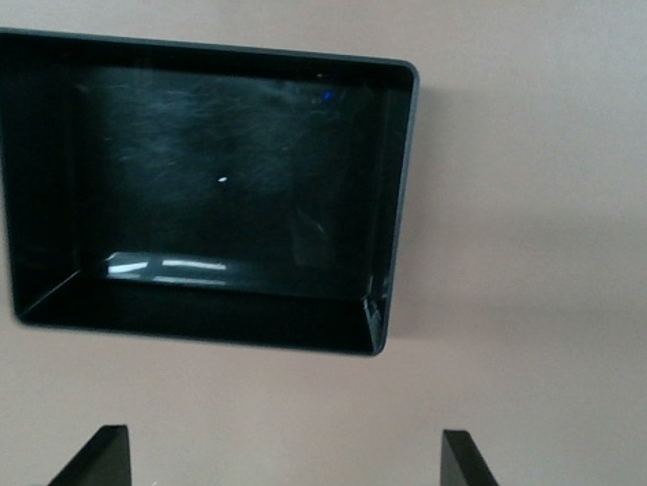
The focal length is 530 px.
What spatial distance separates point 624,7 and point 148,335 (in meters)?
0.502

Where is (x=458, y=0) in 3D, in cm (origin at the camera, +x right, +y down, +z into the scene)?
(11.7, -21.0, 46.1)

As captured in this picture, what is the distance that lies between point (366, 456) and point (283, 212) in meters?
0.295

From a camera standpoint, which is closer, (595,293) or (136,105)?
(136,105)

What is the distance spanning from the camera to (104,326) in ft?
1.532

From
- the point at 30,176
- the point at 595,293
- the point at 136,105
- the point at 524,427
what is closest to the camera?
the point at 30,176

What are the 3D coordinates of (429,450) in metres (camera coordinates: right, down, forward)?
(0.119, 0.233, 0.590)

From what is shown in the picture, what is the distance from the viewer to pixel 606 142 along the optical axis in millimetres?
490

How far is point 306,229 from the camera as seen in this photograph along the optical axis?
1.718ft

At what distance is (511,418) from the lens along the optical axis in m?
0.575

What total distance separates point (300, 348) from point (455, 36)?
30.6cm

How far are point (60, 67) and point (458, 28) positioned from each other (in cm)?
36.3

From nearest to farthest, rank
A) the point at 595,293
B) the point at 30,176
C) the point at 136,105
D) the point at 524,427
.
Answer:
the point at 30,176
the point at 136,105
the point at 595,293
the point at 524,427

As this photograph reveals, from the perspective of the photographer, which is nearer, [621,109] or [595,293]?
[621,109]

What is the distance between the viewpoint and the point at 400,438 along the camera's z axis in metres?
0.587

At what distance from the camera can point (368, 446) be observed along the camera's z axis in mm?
592

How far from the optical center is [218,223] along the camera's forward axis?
0.526m

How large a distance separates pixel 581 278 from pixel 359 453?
0.305 m

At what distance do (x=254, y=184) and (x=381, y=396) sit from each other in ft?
0.866

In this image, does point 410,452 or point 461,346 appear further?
point 410,452

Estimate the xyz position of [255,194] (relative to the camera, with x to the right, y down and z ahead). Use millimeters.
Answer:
(-66, -47, 516)

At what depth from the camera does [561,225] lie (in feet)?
1.685

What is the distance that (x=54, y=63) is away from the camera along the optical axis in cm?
48.1
